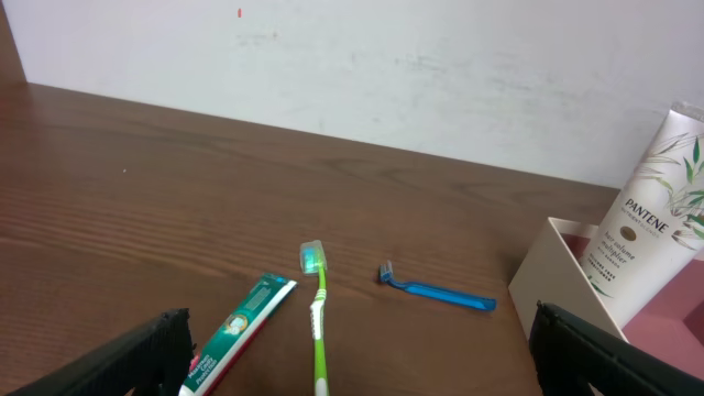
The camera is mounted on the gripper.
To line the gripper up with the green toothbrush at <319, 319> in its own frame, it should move 2.7 cm left and 13.8 cm down.
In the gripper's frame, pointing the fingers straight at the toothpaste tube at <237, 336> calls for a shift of 8.1 cm left and 12.3 cm down.
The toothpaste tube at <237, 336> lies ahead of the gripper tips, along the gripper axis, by 10.9 cm.
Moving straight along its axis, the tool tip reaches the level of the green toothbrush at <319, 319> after 14.1 cm.
